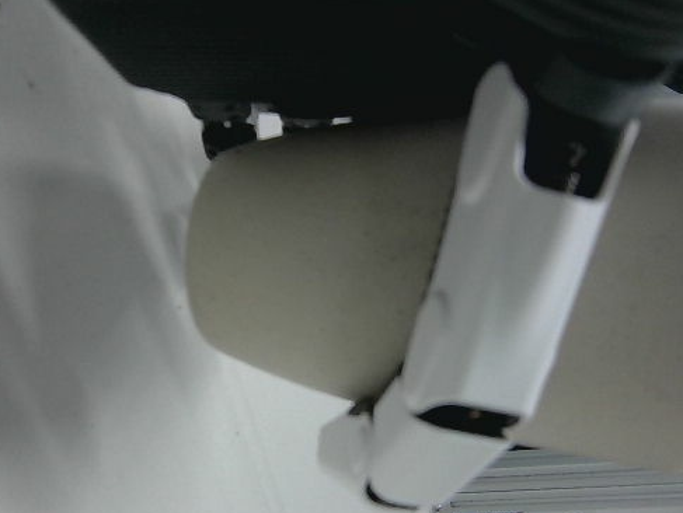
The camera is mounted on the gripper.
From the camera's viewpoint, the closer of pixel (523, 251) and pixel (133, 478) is pixel (523, 251).
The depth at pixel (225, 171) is 0.130 m.
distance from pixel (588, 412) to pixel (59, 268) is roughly 0.134 m
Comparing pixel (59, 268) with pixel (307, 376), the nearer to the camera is pixel (307, 376).
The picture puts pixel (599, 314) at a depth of 0.097 m.
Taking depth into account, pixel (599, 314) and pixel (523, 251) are 0.025 m apart.
